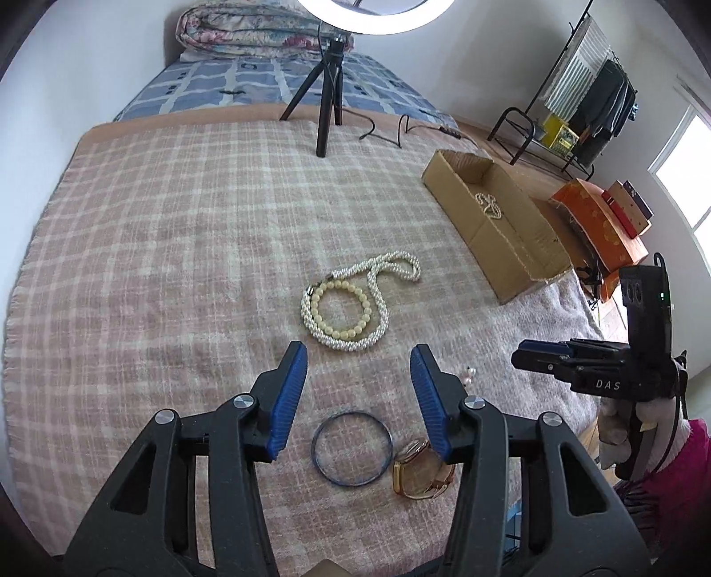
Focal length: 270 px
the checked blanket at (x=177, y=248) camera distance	24.4 centimetres
